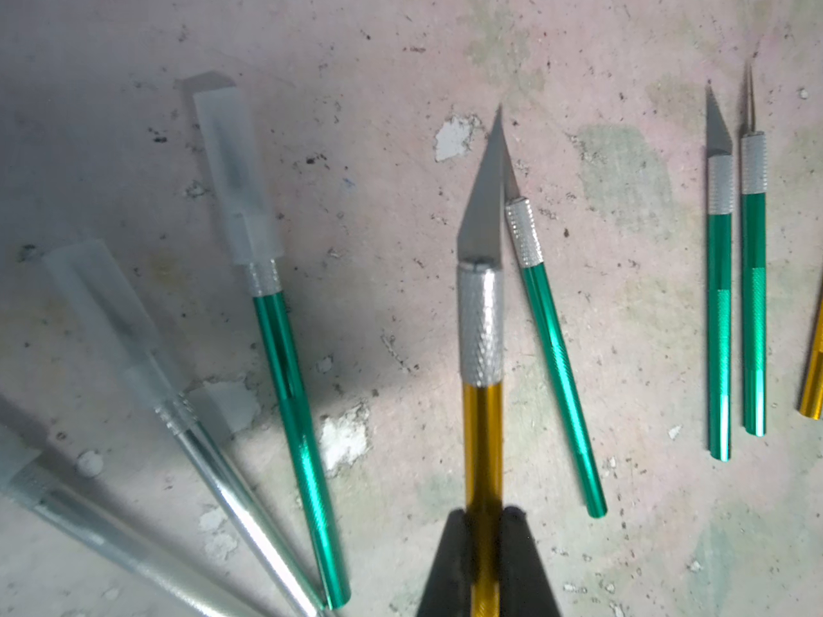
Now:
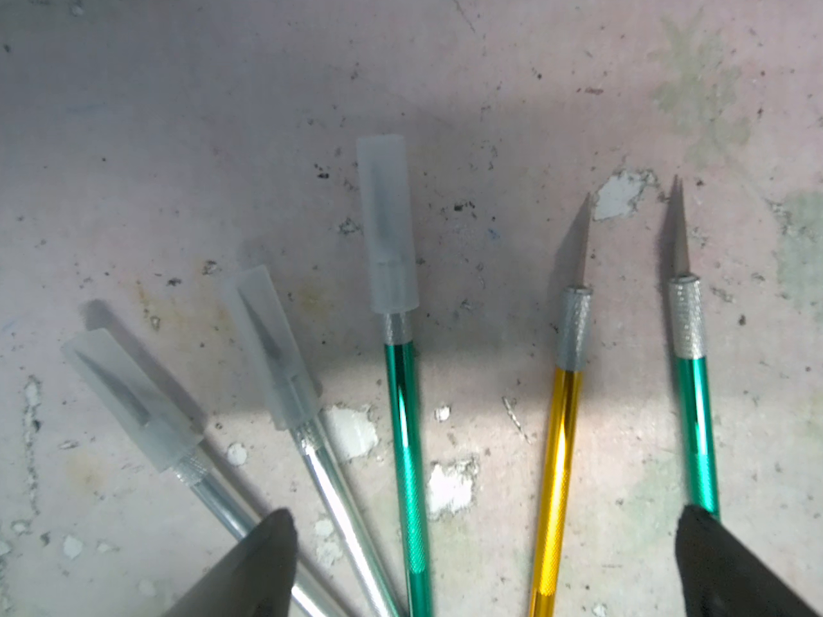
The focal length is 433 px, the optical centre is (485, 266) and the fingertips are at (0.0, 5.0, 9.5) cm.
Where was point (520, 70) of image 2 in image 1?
[350, 32]
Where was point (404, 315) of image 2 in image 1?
[270, 263]
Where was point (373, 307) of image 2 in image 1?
[236, 261]
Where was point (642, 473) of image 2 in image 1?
[514, 380]
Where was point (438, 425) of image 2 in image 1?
[322, 377]
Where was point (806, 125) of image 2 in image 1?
[582, 73]
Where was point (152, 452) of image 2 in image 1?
out of view
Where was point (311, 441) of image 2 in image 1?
[184, 418]
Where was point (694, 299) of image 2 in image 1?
[527, 215]
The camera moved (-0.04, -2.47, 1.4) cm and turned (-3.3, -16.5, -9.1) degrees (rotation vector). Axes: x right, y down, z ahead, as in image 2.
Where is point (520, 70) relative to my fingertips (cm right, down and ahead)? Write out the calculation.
In image 1: (350, 32)
Lens distortion: small
With the camera's turn undone = (350, 32) rotated by (3.3, 16.5, 9.1) degrees = (516, -1)
Shift in y = -1 - 70 = -71 px
Pixels from centre = -1 - 266 = -267 px
Depth = (focal length * move down - pixels from centre * move ahead) / shift = (433 * (-2.47) - (-267) * 1.4) / (-71) = (-1069.51 - (-373.8)) / (-71) = -695.71 / (-71) = 9.8 cm
Right of the camera: about 0.8 cm
Down from the camera: about -4.2 cm
Offset = (right, down, depth) - fingertips = (0.8, -4.2, 9.8) - (0.0, 5.0, 9.5) = (0.8, -9.2, 0.3) cm
Between the fingers? no
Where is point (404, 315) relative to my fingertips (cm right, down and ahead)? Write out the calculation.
In image 1: (270, 263)
Lens distortion: small
With the camera's turn undone = (270, 263) rotated by (3.3, 16.5, 9.1) degrees = (413, 218)
Shift in y = 218 - 315 = -97 px
Pixels from centre = 218 - 266 = -48 px
Depth = (focal length * move down - pixels from centre * move ahead) / shift = (433 * (-2.47) - (-48) * 1.4) / (-97) = (-1069.51 - (-67.2)) / (-97) = -1002.31 / (-97) = 10.3 cm
Right of the camera = (x - centre x) * depth / focal length = (404 - 485) * 10.3 / 433 = -1.9 cm
Down from the camera = (y - centre y) * depth / focal length = (315 - 266) * 10.3 / 433 = 1.2 cm
Offset = (right, down, depth) - fingertips = (-1.9, 1.2, 10.3) - (0.0, 5.0, 9.5) = (-1.9, -3.8, 0.8) cm
Between the fingers? no
